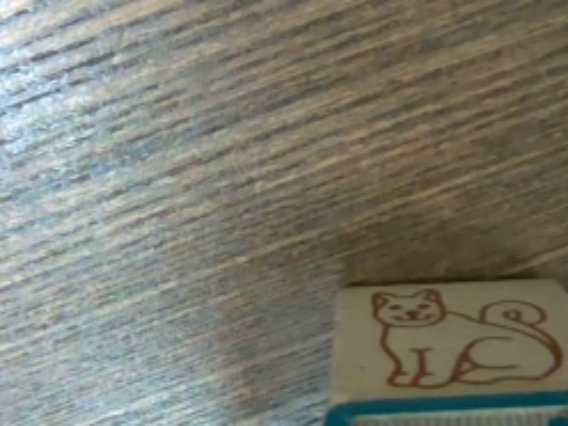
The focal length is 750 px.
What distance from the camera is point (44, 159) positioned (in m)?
0.10

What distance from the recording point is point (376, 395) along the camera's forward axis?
7.6cm

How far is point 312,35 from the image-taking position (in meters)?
0.09

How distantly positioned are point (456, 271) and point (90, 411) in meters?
0.06

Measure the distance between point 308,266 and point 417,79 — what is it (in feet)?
0.10

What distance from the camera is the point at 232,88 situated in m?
0.10

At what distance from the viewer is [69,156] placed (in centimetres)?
10.1

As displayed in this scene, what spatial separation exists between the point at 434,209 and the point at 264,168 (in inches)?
0.91

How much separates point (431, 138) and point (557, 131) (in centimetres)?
1.7

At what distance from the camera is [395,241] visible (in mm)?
101

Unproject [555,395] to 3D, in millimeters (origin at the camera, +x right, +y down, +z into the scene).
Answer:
(28, 19, 73)

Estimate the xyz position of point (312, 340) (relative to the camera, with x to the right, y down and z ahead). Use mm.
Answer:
(4, 18, 107)

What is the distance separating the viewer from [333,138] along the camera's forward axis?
0.321 ft

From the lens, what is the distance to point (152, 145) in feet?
0.33

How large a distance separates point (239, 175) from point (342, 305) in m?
0.02

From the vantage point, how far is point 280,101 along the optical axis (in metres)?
0.10

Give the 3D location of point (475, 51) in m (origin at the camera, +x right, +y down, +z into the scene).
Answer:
(0.024, -0.020, 0.093)

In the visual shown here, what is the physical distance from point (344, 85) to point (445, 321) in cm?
3.2
